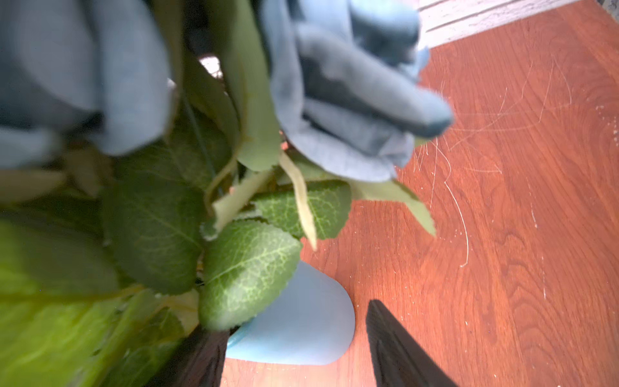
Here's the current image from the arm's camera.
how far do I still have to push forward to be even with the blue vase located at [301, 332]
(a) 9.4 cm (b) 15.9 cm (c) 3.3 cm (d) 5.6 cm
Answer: d
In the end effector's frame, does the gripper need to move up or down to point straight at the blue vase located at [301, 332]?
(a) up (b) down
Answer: b
